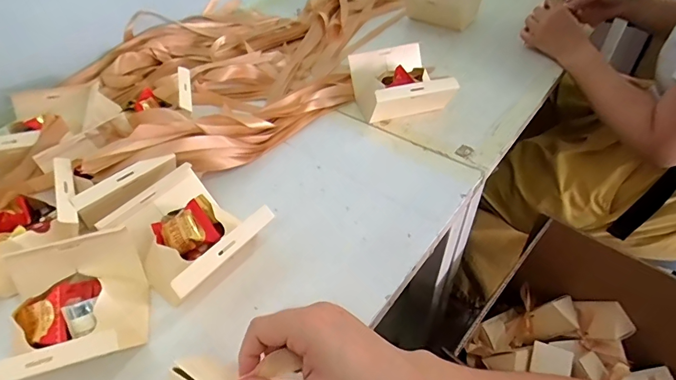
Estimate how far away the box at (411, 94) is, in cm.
66.3
